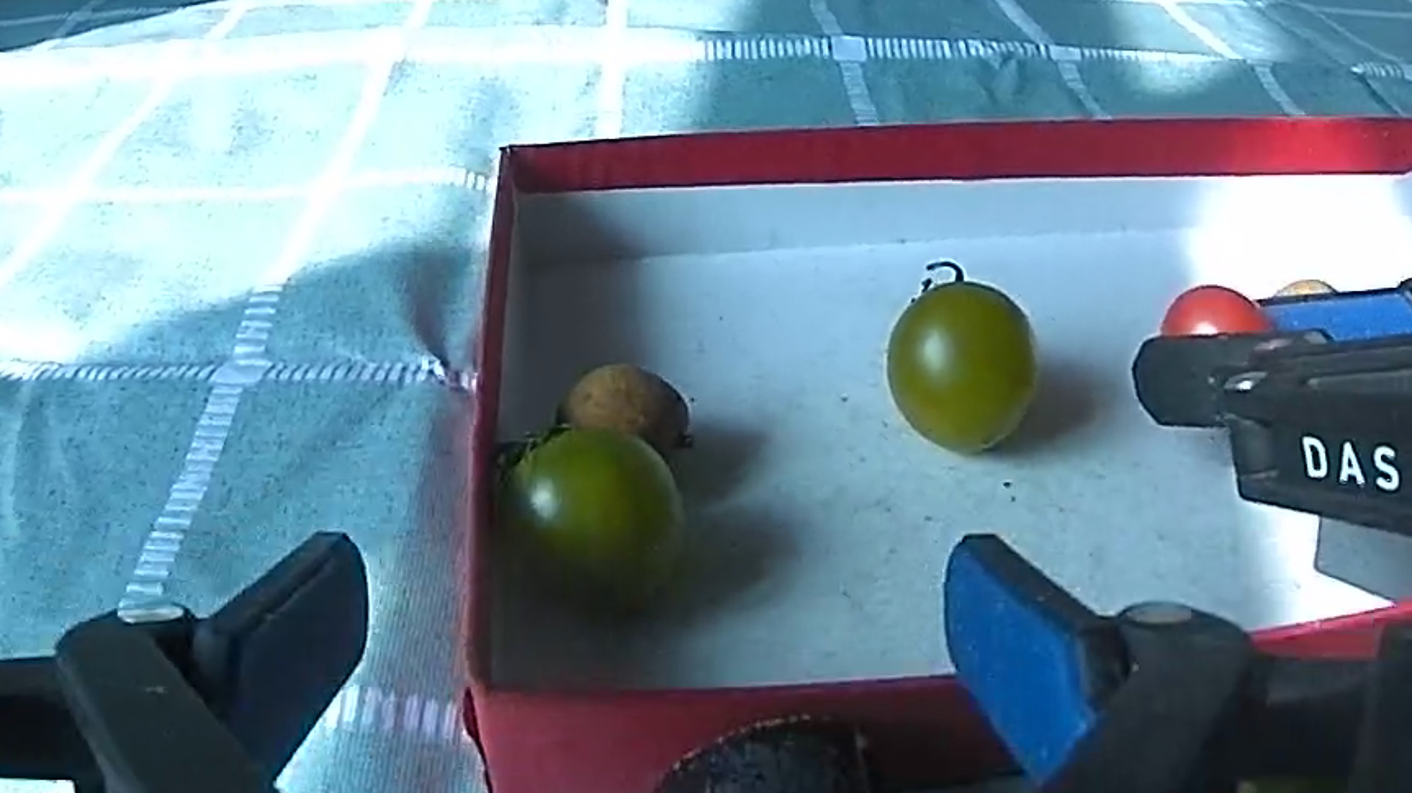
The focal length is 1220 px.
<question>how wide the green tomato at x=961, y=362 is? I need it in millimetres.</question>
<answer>34 mm</answer>
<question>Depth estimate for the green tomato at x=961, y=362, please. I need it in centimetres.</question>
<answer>24.6 cm</answer>
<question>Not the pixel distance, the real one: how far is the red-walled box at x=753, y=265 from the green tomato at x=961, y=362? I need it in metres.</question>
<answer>0.094 m</answer>
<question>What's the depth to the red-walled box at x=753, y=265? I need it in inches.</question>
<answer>13.0 in</answer>
